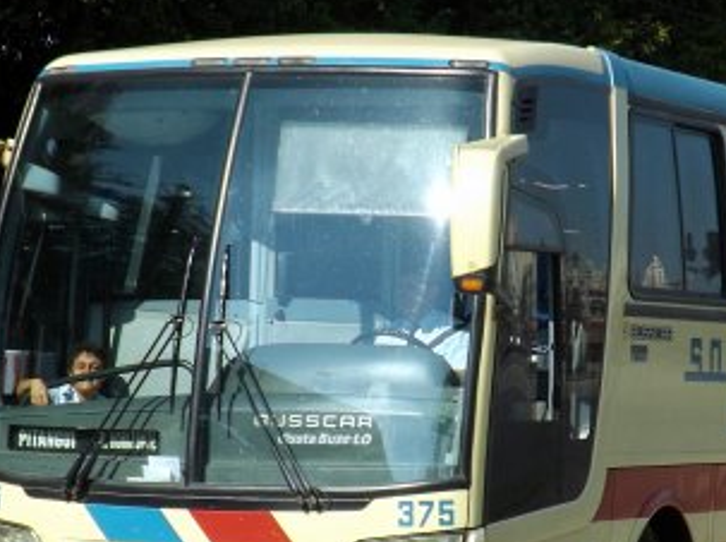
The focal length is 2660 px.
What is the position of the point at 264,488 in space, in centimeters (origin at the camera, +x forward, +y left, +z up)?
(1089, 40, -88)

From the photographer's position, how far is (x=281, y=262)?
11177 millimetres

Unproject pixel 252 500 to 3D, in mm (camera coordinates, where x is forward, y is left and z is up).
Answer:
(10871, 448, -932)

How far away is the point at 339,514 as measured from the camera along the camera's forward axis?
35.4 ft

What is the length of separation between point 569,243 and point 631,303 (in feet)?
2.44

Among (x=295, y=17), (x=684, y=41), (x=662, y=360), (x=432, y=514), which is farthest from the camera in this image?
(x=684, y=41)

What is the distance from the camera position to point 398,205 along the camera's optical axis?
1117cm

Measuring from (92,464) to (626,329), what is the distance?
270cm

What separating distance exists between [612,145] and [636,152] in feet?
0.99

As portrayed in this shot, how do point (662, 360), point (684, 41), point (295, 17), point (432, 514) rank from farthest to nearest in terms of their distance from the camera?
point (684, 41) > point (295, 17) > point (662, 360) > point (432, 514)

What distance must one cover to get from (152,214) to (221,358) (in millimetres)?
797

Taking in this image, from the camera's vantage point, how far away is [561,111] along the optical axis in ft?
39.2

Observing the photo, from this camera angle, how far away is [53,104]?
39.6ft

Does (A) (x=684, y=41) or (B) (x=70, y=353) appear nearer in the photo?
(B) (x=70, y=353)

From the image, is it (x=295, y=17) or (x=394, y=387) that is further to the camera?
(x=295, y=17)

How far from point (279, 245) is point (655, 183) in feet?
8.13

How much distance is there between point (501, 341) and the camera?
11.1 meters

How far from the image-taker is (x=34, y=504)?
11.3 meters

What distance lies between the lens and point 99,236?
11646mm

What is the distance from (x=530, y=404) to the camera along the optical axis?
37.3ft

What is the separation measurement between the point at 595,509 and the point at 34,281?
106 inches

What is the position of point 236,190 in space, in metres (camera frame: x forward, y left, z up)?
(11.35, 0.54, 0.34)

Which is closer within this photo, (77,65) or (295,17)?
(77,65)
